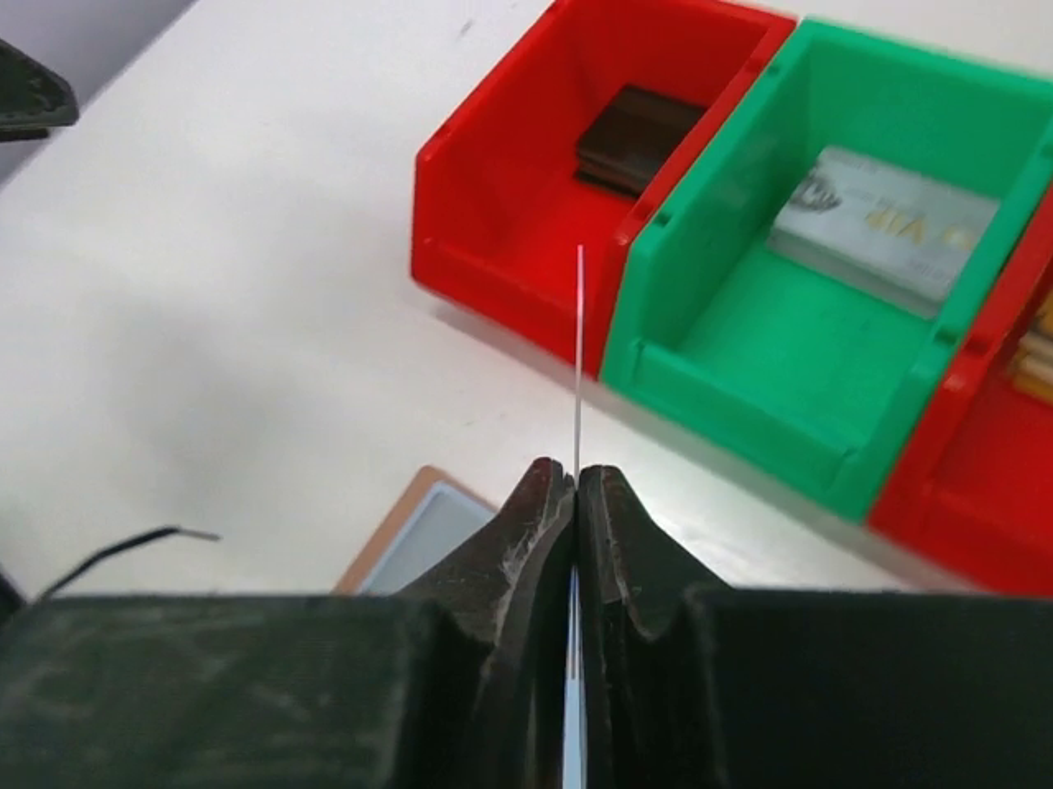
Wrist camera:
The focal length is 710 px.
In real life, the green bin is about 0.181 m long.
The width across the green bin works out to 0.120 m.
